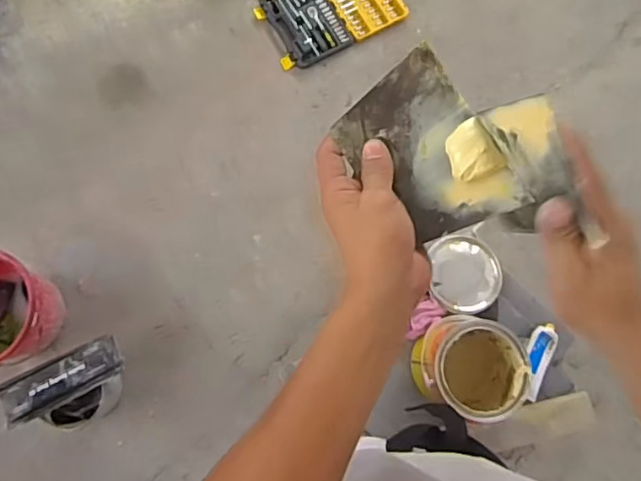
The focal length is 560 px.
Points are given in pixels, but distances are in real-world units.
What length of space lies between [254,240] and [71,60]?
0.813m

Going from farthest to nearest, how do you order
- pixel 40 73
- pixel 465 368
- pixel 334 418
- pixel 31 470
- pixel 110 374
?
pixel 40 73 > pixel 31 470 > pixel 110 374 > pixel 465 368 > pixel 334 418

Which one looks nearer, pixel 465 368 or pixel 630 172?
pixel 465 368

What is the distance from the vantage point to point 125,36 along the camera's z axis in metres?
1.711

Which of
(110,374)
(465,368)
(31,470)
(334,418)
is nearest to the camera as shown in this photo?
(334,418)

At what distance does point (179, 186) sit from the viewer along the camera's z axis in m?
1.601

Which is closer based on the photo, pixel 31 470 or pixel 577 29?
pixel 31 470

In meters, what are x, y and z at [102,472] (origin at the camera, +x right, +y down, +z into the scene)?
(-0.553, 0.586, 1.453)

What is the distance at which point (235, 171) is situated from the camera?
1616 millimetres

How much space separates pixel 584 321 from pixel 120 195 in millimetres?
1438

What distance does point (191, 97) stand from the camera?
5.504 feet

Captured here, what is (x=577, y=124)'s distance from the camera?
1.854 meters

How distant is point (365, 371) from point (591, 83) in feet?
5.769

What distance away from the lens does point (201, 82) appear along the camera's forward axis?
168.7cm

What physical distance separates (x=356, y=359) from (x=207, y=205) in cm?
126.1

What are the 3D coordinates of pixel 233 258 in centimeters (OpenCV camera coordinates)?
(-24.5, 4.9, 157.2)

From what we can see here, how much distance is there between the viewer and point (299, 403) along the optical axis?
394 millimetres

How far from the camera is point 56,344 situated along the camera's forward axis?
4.932ft

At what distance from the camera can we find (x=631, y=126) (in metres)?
1.808

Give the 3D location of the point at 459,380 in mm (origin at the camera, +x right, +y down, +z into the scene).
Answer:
(259, 260, 1075)

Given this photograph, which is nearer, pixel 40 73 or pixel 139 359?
pixel 139 359

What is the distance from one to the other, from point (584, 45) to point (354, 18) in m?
0.764

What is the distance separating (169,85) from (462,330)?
1180mm
